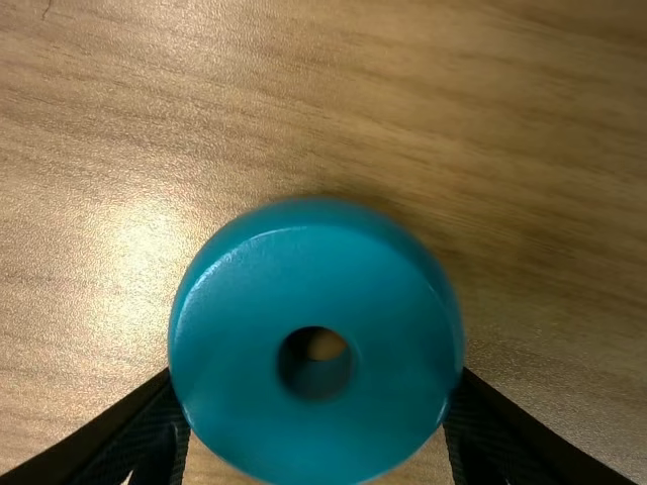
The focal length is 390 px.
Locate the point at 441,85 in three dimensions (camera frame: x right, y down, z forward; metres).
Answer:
(0.026, -0.033, 0.082)

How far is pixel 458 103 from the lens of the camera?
0.08 metres

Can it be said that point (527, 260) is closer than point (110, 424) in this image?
No

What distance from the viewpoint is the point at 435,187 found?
0.09 metres

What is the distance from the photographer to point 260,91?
0.08m

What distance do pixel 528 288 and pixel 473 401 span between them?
3.1 cm

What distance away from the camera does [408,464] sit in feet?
0.33

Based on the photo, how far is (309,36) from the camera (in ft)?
0.27

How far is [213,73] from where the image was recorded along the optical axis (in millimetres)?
83

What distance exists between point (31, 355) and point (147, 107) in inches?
2.70

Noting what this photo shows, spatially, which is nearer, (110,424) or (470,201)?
(110,424)

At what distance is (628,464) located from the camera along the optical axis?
0.323ft

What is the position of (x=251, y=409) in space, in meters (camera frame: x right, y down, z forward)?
(-0.013, 0.033, 0.078)

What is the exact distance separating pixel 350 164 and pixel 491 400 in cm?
5.5

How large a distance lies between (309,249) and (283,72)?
39mm

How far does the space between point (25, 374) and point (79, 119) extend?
2.58 inches

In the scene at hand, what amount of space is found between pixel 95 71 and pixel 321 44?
0.160 ft

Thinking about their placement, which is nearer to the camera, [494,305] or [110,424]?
[110,424]

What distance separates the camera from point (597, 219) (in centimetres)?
8.7

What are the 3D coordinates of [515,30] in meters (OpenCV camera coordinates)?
(0.040, -0.044, 0.079)

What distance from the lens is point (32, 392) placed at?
0.10m
